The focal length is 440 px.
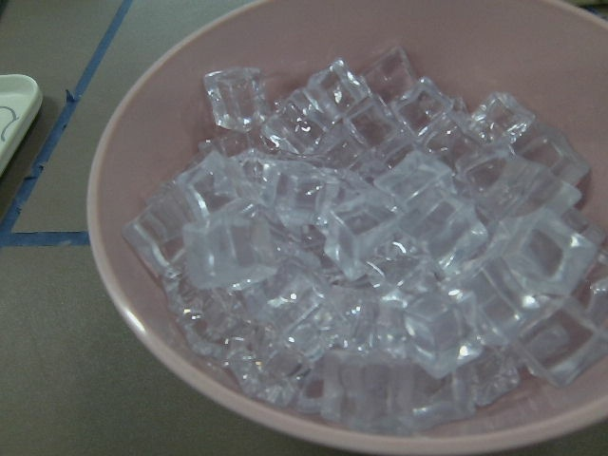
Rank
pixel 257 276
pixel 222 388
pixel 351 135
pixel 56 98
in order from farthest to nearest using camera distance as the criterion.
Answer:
1. pixel 56 98
2. pixel 351 135
3. pixel 257 276
4. pixel 222 388

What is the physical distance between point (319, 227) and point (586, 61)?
0.13 meters

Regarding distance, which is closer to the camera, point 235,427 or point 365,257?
point 365,257

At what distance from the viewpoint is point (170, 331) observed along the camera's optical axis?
0.13m

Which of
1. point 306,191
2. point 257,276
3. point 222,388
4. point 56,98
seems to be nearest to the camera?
point 222,388

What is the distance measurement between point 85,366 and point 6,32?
0.36m

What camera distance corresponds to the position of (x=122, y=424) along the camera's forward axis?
19.7cm

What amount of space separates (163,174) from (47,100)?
22.4 cm

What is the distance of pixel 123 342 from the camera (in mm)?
220

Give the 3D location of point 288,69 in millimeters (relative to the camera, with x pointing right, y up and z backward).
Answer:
(-8, 81, -223)

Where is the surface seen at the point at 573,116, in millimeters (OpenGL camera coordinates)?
(117, 50, -192)

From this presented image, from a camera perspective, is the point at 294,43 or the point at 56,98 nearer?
the point at 294,43

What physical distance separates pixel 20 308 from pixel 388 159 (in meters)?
0.21

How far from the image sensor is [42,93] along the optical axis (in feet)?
1.15

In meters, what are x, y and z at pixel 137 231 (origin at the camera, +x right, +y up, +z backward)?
(-0.058, 0.000, -0.153)

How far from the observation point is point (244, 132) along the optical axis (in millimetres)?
210

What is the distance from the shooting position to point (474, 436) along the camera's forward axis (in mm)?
95

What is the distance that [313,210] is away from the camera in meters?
0.18

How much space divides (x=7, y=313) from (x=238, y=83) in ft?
0.57

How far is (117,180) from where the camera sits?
6.28 inches

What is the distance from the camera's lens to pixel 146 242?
0.16m

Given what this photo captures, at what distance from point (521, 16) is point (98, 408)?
0.26 m

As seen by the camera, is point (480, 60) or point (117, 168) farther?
point (480, 60)
